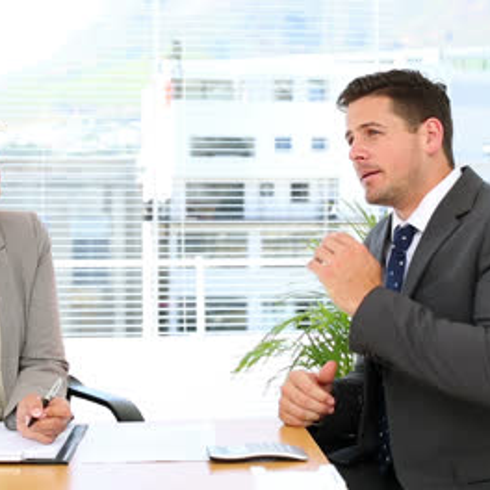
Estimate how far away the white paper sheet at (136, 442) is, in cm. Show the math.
Opposite edges: (79, 444), (216, 440)
Physical size ≈ 26.1 cm
Size in the image = sqrt((216 - 79)^2 + (444 - 440)^2) = 137 px
Focal length ≈ 910 px
Depth = focal length * physical size / size in the image = 910 * 26.1 / 137 = 173.4 cm
